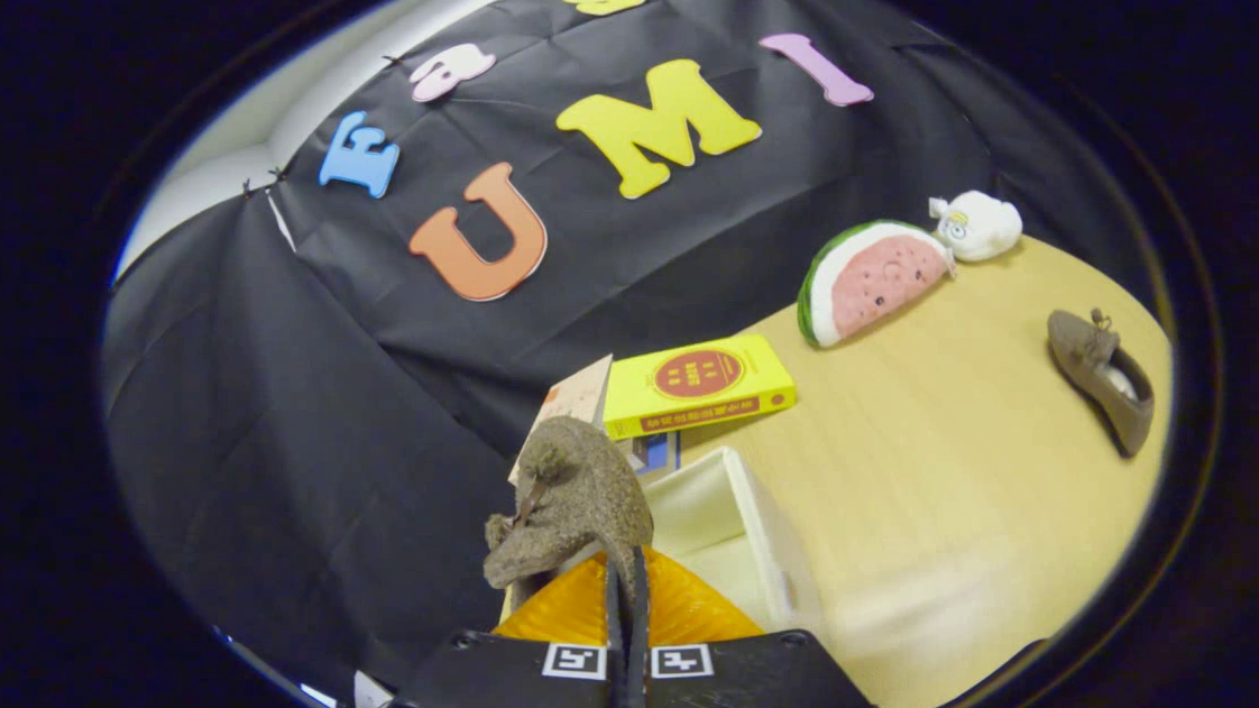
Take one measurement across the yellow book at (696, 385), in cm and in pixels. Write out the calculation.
Actual size ≈ 26.6 cm
Opposite edges: (605, 403), (784, 368)
Apparent size = sqrt((784 - 605)^2 + (403 - 368)^2) = 182 px
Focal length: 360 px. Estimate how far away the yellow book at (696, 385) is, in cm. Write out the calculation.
Distance = focal length * actual size / apparent size = 360 * 26.6 / 182 = 52.6 cm
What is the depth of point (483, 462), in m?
0.959
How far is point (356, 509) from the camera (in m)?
0.610
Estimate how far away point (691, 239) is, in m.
0.718
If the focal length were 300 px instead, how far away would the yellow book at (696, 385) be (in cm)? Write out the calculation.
Distance = focal length * actual size / apparent size = 300 * 26.6 / 182 = 43.8 cm
